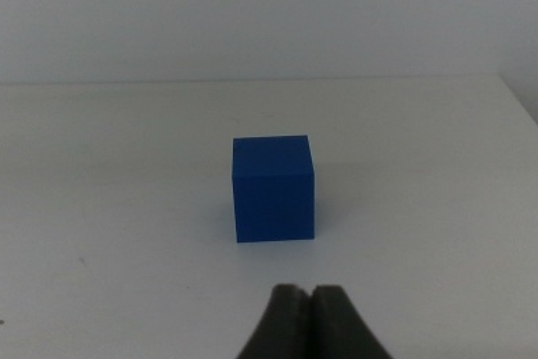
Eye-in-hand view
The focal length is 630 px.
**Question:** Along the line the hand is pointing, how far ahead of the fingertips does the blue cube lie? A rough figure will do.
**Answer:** approximately 25 cm

